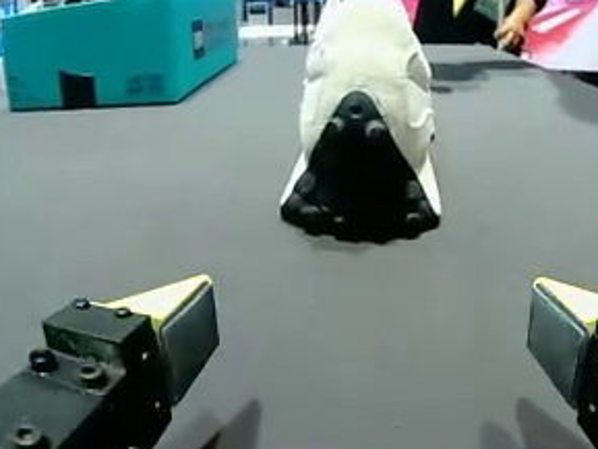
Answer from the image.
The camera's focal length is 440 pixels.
What's the distance to pixel x=278, y=414 from the camera position (centimetres)? Digits only.
Answer:
13.9
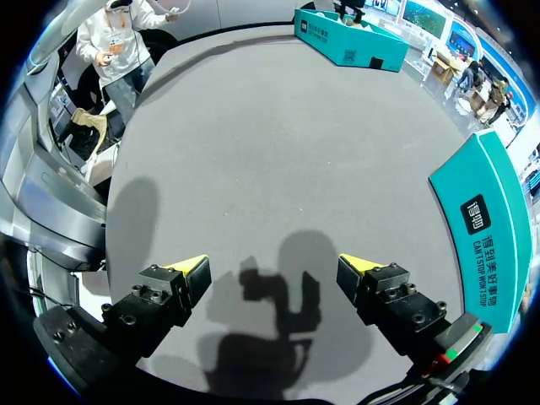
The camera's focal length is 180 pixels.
What's the distance to pixel x=376, y=252 from the camera position (centimetres)? Digits only.
Answer:
20.3
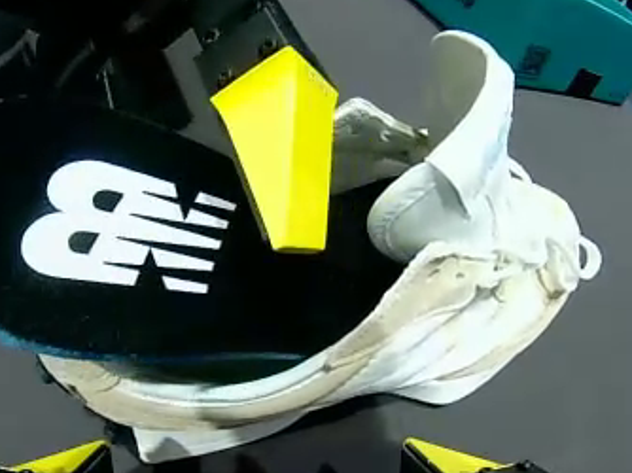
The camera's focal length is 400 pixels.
What's the distance to pixel x=455, y=303 from the camera position (centimetres)? Digits only.
Answer:
12.9
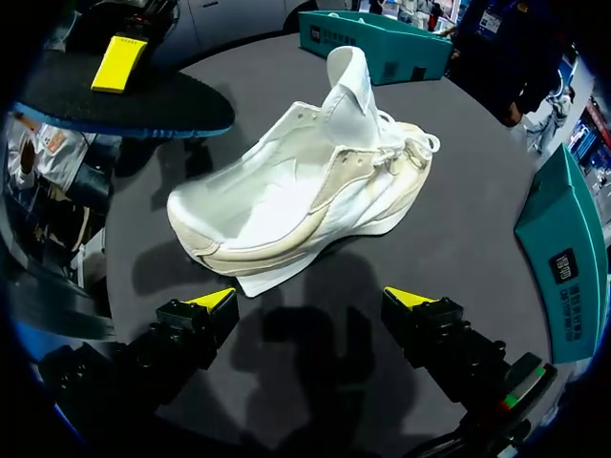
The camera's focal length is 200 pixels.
What's the distance to pixel x=324, y=272 from the camera position (centimetres)? Digits only.
Answer:
19.8
